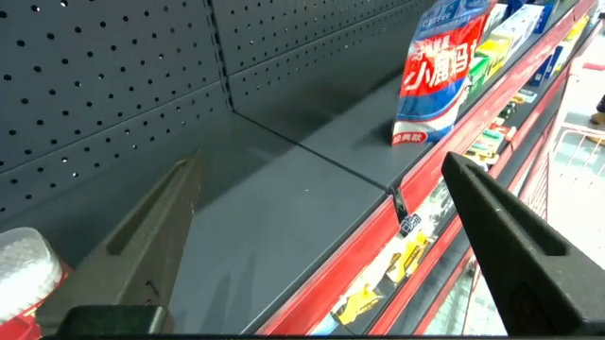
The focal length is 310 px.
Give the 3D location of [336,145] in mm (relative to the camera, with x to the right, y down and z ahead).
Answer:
(47, -39, 429)

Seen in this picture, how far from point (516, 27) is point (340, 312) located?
2.171ft

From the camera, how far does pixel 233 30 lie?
0.499 m

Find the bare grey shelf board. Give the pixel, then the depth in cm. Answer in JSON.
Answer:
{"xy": [283, 197], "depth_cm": 36.4}

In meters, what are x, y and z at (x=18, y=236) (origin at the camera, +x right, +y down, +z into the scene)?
(-0.223, 0.049, 0.247)

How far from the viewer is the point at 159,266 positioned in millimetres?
87

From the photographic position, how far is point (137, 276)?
7.5 centimetres

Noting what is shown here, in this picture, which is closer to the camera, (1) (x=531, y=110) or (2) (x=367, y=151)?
(2) (x=367, y=151)

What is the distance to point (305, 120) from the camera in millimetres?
486

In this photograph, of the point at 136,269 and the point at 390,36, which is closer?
the point at 136,269

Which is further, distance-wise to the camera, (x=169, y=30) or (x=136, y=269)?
(x=169, y=30)

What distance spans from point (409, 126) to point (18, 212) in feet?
1.607

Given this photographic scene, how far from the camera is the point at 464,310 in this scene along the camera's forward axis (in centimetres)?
115.6

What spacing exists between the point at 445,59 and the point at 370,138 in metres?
0.133

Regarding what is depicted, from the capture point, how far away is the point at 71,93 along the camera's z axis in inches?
14.98

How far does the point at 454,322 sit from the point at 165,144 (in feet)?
3.800

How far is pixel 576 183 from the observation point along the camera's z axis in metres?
1.573

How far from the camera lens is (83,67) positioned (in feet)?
1.249
